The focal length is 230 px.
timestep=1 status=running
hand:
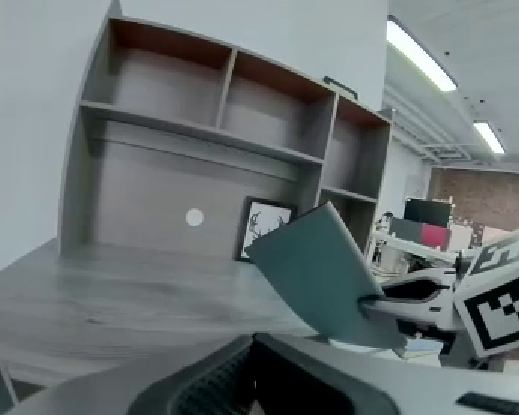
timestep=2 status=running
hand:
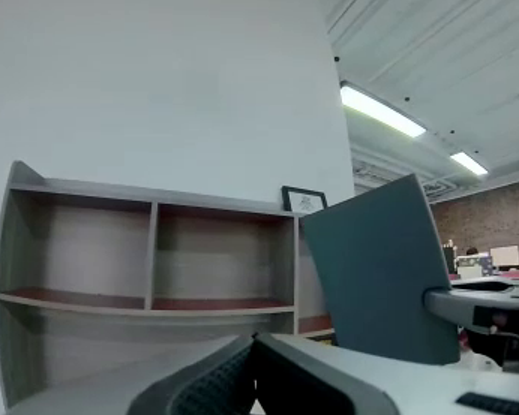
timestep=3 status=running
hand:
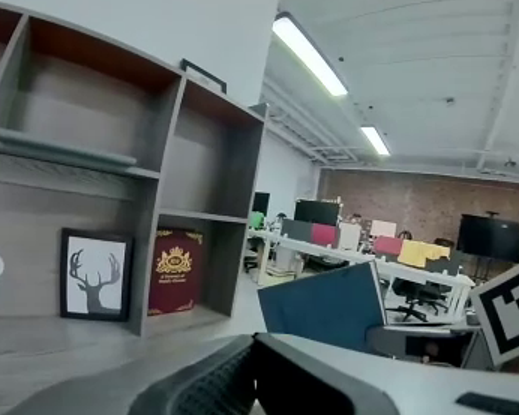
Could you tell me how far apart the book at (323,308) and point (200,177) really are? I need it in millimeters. 476
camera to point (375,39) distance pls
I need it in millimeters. 1816
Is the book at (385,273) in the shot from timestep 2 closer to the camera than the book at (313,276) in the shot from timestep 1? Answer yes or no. Yes.
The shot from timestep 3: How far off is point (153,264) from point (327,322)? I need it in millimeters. 408
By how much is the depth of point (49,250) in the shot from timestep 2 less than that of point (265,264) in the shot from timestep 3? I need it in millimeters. 2666
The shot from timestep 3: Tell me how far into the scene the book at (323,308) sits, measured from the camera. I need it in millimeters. 271
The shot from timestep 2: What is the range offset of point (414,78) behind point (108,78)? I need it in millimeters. 1300
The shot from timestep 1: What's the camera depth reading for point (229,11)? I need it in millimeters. 573
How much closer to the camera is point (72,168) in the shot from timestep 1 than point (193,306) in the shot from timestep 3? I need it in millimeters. 182
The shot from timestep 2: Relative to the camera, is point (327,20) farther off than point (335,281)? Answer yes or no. Yes.
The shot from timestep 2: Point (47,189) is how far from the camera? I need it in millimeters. 330
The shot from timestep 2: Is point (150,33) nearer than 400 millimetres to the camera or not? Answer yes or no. No.
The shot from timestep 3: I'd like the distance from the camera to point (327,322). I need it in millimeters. 264
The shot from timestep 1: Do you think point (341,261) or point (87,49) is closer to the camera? point (341,261)
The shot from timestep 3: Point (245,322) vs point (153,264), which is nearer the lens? point (153,264)
